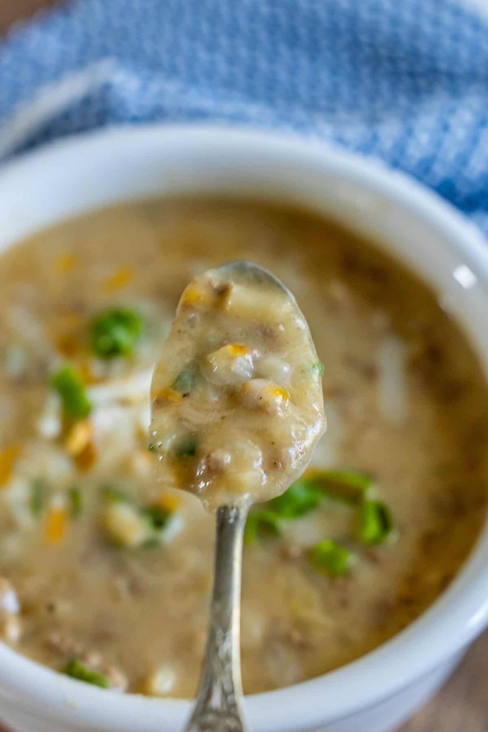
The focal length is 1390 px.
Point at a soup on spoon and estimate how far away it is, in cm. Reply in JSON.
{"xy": [236, 389], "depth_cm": 29.3}
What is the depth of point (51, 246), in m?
0.467
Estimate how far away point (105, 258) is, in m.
0.464
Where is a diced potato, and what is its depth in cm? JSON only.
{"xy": [229, 364], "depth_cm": 29.4}
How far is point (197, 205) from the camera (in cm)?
48.0
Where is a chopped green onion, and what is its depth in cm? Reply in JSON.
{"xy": [342, 484], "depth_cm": 39.7}
